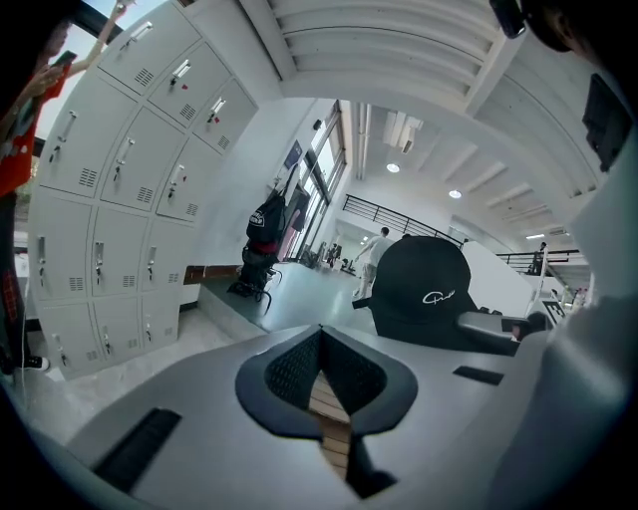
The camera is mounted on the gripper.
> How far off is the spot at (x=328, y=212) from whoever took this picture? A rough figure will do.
19 feet.
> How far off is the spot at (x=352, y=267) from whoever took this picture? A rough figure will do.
25 feet.
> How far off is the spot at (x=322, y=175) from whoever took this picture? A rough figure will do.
13 feet.
